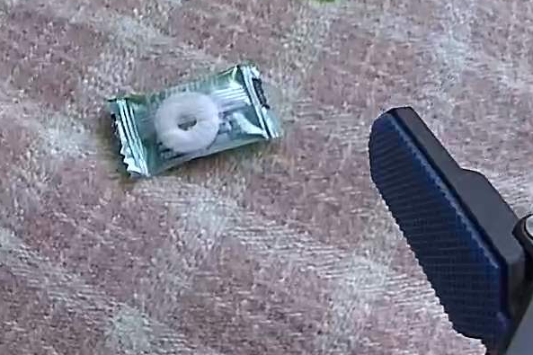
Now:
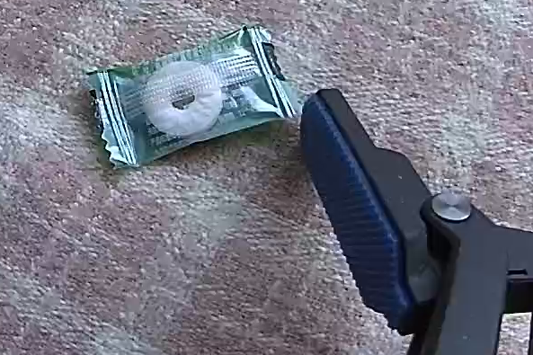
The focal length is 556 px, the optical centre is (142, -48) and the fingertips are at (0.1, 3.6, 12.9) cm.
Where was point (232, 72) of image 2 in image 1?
[227, 101]
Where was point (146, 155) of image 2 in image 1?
[156, 167]
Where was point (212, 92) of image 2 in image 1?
[210, 117]
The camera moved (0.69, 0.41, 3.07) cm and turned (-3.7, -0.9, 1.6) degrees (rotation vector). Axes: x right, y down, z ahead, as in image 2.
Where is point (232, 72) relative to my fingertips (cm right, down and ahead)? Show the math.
Same point in image 1: (227, 101)
Lens distortion: too large to triangulate
Depth ~ 12.6 cm
Right of the camera = (x - centre x) * depth / focal length = (232 - 142) * 12.6 / 556 = 2.0 cm
Down from the camera = (y - centre y) * depth / focal length = (72 - (-48)) * 12.6 / 556 = 2.7 cm
Offset = (right, down, depth) - fingertips = (2.0, 2.7, 12.6) - (0.1, 3.6, 12.9) = (1.9, -0.9, -0.3) cm
Between the fingers? yes
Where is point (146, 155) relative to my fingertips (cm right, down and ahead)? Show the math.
Same point in image 1: (156, 167)
Lens distortion: too large to triangulate
Depth ~ 12.1 cm
Right of the camera ~ 0.1 cm
Down from the camera ~ 4.6 cm
Offset = (right, down, depth) - fingertips = (0.1, 4.6, 12.1) - (0.1, 3.6, 12.9) = (0.0, 1.0, -0.8) cm
Between the fingers? yes
